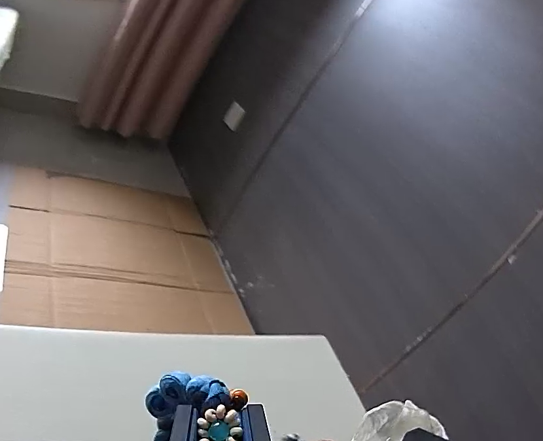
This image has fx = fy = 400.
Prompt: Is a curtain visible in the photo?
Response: Yes, a curtain is visible near the top left of the photo.

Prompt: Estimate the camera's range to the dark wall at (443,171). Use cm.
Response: 79.6 centimeters

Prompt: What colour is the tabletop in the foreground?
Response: The tabletop in the foreground is white.

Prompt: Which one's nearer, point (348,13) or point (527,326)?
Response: point (527,326)

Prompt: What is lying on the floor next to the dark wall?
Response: Flattened cardboard is lying on the floor next to the dark wall.

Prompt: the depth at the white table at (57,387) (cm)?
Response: 24.7 centimeters

